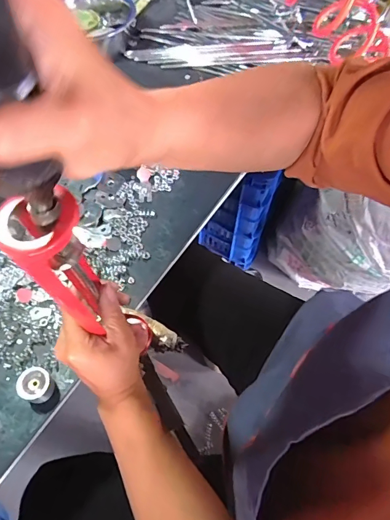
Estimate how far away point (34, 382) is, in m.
0.42
